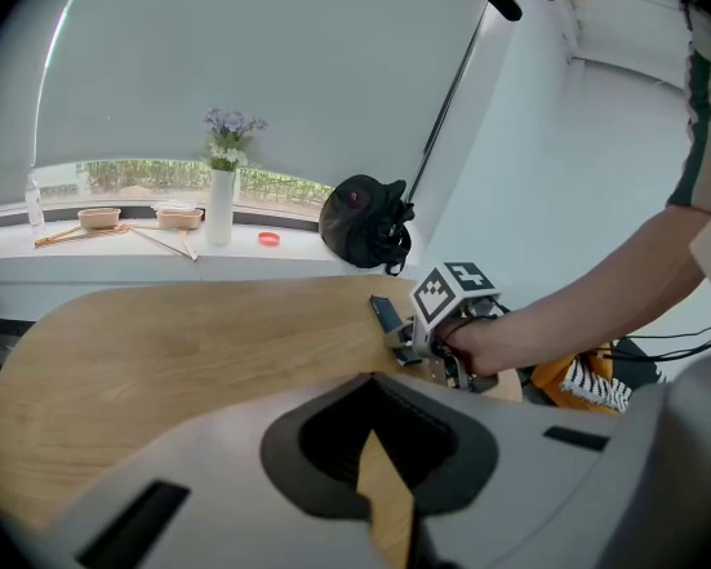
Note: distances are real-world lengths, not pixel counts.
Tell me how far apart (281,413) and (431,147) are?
1218 millimetres

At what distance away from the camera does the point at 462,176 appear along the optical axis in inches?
30.37

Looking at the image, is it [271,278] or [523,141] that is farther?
[523,141]

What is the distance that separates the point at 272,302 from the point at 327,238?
452 millimetres

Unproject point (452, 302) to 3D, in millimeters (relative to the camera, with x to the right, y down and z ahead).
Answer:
(103, 20, 193)

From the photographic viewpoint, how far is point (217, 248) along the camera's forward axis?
1.832 ft

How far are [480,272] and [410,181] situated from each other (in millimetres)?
943

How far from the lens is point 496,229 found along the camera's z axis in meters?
1.22

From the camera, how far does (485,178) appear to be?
0.85 metres

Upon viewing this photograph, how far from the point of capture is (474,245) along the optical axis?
119.6 centimetres

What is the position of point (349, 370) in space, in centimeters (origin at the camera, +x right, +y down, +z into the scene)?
(-1.1, 13.1, 28.1)

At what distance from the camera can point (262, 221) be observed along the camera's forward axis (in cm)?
80.8

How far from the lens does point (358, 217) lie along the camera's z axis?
65.3cm

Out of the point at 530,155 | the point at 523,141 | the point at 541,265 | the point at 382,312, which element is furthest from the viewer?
the point at 541,265

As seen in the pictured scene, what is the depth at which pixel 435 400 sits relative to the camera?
0.07 meters

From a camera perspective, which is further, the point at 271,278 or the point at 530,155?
the point at 530,155

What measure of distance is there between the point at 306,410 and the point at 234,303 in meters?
0.32

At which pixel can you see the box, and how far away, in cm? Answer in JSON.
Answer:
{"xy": [385, 312], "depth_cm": 40.7}
